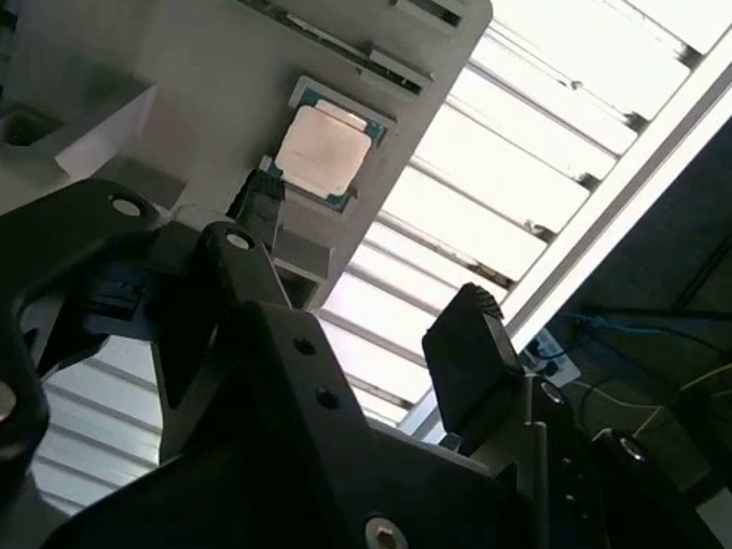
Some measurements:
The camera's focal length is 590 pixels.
Along the camera's optical axis, how much farther is the spot at (x=707, y=176) than the spot at (x=47, y=343), in cm? Round it. Reply in plain English.
The front-to-back separation from the spot at (x=47, y=343) back to the spot at (x=707, y=176) is 113 cm.
In terms of distance to the camera, which is greater: the spot at (x=148, y=300) or the spot at (x=436, y=81)? Reply in plain English.
Between the spot at (x=148, y=300) and the spot at (x=436, y=81), the greater distance from the camera belongs to the spot at (x=436, y=81).
Does the spot at (x=331, y=244) lie beyond 24 cm of the camera? Write 1 for yes and 0 for no.
1
The spot at (x=710, y=114): how much farther than the spot at (x=406, y=74), in cm? Round it. Reply in plain English.
The additional distance from the camera to the spot at (x=710, y=114), beyond the spot at (x=406, y=74), is 4 cm.
What's the 3D distance the spot at (x=47, y=343) to the spot at (x=148, y=300), in cm? Round it. Reply in plain English.
The Euclidean distance from the spot at (x=47, y=343) to the spot at (x=148, y=300) measures 2 cm.
